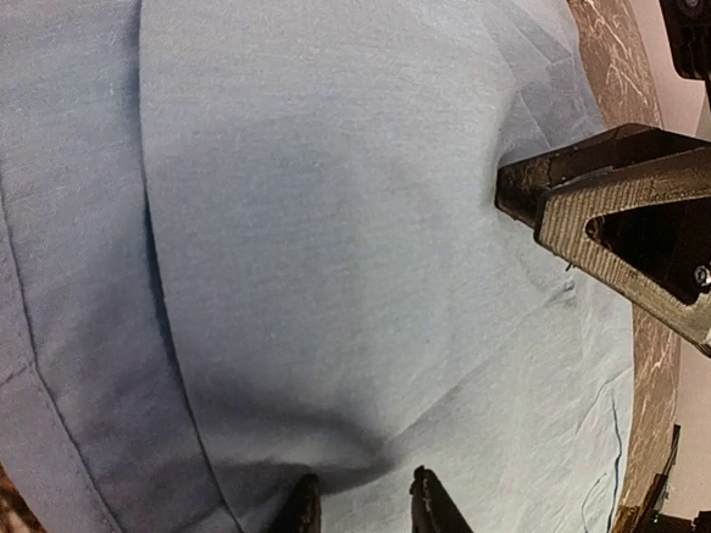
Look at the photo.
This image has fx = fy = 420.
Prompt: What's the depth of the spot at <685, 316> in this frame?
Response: 106 millimeters.

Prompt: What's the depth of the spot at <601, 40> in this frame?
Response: 265 millimeters.

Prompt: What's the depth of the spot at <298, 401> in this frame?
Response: 90 millimeters.

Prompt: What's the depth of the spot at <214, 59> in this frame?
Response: 80 millimeters.

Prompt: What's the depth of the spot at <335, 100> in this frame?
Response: 99 millimeters.

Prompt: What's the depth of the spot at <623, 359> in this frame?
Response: 219 millimeters.

